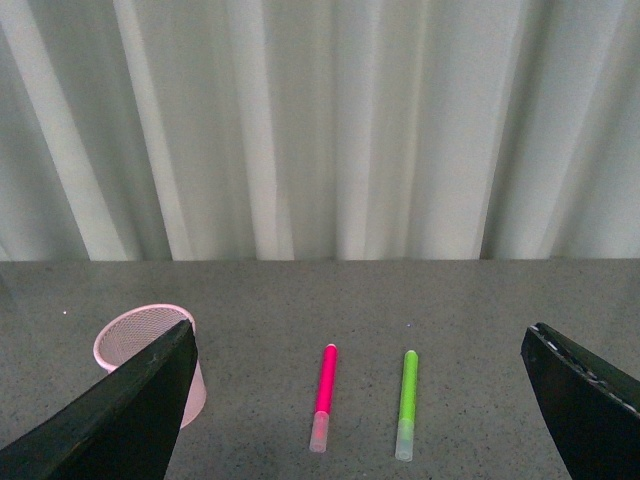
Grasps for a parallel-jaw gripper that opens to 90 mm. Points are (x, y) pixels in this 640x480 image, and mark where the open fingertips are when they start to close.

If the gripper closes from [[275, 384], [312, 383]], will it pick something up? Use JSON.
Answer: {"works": false, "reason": "misses"}

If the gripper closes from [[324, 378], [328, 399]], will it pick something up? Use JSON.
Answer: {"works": false, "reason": "too_narrow"}

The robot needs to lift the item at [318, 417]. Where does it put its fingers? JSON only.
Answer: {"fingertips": [[310, 385], [342, 389]]}

